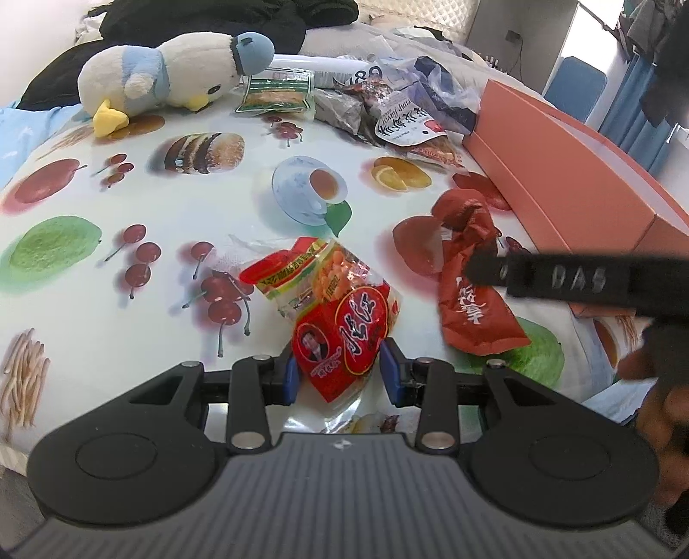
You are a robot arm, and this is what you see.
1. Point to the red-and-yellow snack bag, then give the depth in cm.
334,314, 14.0 cm
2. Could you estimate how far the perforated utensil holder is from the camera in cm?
not in frame
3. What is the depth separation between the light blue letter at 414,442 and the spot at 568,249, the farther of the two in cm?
not in frame
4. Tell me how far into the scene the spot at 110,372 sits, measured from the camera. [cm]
12.6
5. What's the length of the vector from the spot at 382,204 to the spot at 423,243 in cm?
5.5
